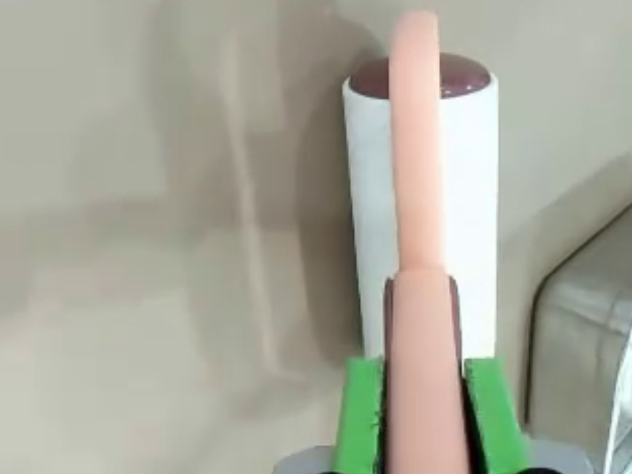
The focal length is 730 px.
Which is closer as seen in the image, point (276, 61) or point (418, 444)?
point (418, 444)

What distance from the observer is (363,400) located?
13.3cm

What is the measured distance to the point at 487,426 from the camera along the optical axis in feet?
0.408

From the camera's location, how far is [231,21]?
0.182 metres

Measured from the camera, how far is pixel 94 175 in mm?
167

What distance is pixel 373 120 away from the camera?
0.178 metres

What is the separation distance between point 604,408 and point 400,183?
214 mm

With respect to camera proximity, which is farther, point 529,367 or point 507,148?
point 529,367

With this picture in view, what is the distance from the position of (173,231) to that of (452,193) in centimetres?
7.2

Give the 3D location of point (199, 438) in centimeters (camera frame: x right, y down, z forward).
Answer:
(-3.6, 6.0, 21.3)

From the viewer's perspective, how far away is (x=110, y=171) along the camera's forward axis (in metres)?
0.170

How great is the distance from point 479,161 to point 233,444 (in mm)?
116

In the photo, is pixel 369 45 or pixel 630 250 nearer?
pixel 369 45

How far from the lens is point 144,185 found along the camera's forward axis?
0.584 feet

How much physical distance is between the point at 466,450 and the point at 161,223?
9.9 centimetres

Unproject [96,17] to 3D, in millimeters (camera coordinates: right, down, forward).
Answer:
(-50, -48, 156)

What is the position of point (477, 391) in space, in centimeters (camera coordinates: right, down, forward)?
(3.0, 2.9, 13.4)

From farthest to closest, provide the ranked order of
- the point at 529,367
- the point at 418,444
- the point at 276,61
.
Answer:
the point at 529,367 > the point at 276,61 > the point at 418,444

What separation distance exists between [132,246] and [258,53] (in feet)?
0.197

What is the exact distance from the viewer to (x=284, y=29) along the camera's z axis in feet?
0.640

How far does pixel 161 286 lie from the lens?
0.190 meters

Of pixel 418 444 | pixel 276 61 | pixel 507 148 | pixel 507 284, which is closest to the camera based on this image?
pixel 418 444

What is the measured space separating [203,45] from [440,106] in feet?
0.199
